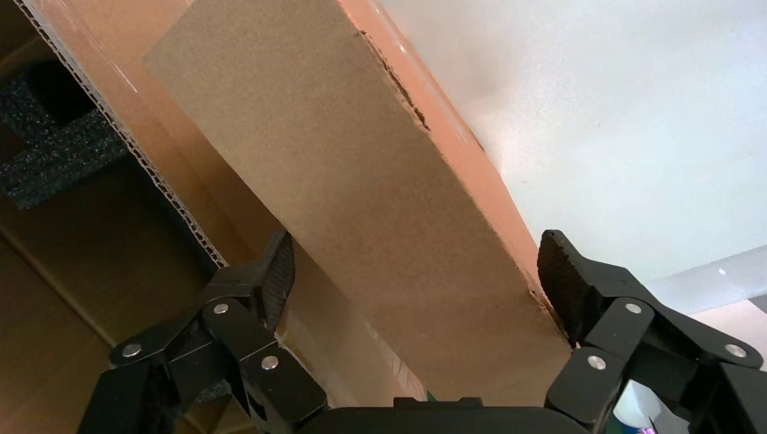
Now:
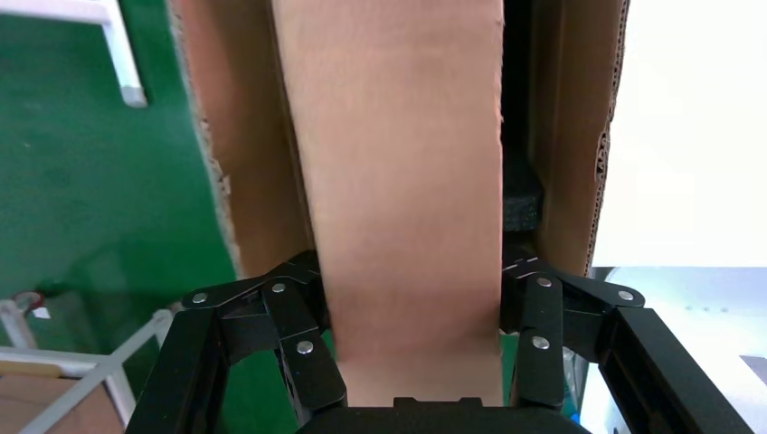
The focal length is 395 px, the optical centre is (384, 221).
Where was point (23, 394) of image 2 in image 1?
out of view
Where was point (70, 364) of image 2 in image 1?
out of view
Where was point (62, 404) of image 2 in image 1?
out of view
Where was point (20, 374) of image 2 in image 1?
out of view
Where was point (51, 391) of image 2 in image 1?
out of view
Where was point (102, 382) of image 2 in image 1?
out of view
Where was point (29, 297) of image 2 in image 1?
out of view
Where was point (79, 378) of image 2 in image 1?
out of view
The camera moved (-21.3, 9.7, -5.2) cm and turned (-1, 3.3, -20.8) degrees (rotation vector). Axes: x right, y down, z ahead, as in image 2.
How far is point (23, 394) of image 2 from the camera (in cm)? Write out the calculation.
Same point in image 1: out of view, so can't triangulate
Depth ≈ 97.2 cm
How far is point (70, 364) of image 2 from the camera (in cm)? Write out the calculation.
Same point in image 1: out of view, so can't triangulate
Depth ≈ 104.8 cm
